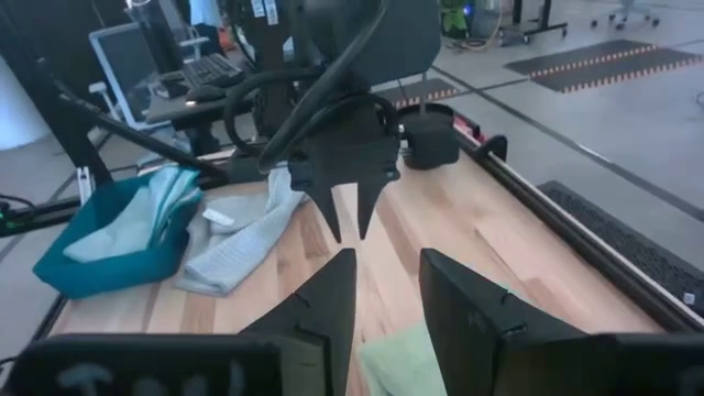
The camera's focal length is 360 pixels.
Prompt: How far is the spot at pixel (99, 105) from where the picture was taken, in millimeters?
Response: 2588 mm

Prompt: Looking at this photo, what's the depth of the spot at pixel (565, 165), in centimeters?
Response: 213.3 cm

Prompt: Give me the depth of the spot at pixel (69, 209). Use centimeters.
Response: 73.6 cm

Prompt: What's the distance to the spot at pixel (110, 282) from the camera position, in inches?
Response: 20.7 in

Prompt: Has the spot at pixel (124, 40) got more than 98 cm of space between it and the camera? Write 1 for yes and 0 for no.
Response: 1

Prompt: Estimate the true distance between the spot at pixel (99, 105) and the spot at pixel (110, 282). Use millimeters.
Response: 2675 mm

